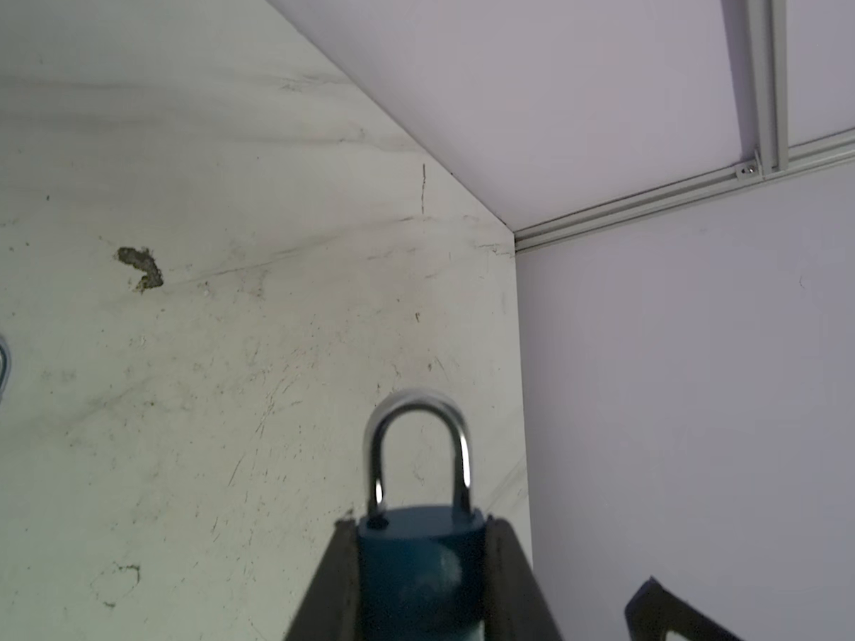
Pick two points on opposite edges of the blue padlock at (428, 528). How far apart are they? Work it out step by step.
True span ~ 2.4 cm
Edges: (358, 528), (485, 528)
Span in the image = 485 - 358 = 127 px
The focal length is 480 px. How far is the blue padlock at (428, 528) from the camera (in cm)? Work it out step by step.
Depth = focal length * true span / span in the image = 480 * 2.4 / 127 = 9.1 cm
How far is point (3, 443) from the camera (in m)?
0.235
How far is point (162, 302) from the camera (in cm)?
31.3
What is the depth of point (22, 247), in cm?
25.7
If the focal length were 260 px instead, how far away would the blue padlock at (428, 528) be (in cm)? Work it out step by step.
Depth = focal length * true span / span in the image = 260 * 2.4 / 127 = 4.9 cm
